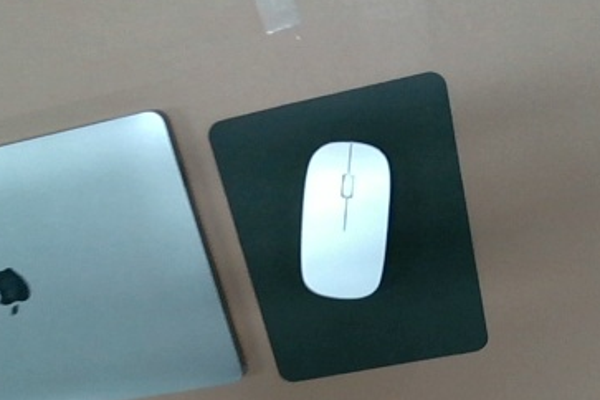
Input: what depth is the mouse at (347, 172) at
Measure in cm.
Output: 42.7
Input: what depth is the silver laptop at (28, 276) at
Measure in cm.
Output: 47.5
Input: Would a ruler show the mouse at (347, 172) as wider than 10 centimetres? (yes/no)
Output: No.
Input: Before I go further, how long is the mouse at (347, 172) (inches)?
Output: 4.4
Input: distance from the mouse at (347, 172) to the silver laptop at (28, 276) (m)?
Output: 0.251
